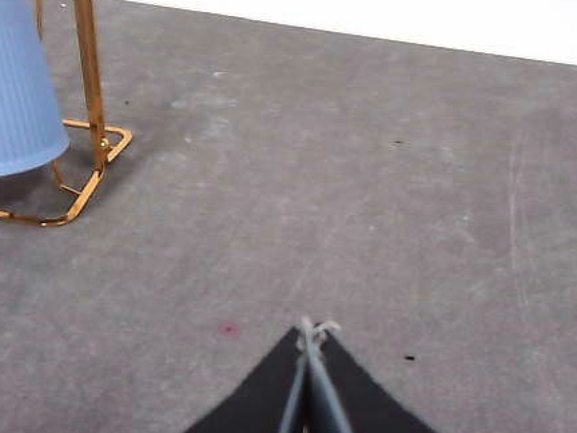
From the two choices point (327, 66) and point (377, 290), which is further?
point (327, 66)

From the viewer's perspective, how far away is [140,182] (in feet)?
1.30

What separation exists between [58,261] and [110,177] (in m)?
0.09

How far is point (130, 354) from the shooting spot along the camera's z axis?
275 mm

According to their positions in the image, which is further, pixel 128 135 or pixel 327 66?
pixel 327 66

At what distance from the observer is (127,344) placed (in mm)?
279

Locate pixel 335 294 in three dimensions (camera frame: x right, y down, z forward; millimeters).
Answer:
(26, 42, 322)

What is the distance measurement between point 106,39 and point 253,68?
5.94 inches

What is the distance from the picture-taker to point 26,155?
1.017ft

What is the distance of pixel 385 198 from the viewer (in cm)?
41.1

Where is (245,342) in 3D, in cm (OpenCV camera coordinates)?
(-2.1, 6.0, 28.7)

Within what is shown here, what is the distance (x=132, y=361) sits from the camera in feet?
0.89

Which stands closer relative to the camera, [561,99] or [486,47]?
[561,99]

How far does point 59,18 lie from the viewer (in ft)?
2.13

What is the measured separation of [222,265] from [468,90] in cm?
38.0

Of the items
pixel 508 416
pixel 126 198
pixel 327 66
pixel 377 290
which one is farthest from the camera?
pixel 327 66

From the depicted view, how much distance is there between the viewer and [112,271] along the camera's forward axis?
1.051ft

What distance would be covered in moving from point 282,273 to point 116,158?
0.521 ft

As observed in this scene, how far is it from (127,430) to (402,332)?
139mm

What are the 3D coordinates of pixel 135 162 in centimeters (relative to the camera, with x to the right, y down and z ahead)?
(-10.4, -3.7, 41.7)

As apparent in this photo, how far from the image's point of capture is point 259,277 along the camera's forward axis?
328 mm

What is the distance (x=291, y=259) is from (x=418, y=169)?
158 mm

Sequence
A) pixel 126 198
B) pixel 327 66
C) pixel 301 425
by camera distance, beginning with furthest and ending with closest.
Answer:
1. pixel 327 66
2. pixel 126 198
3. pixel 301 425
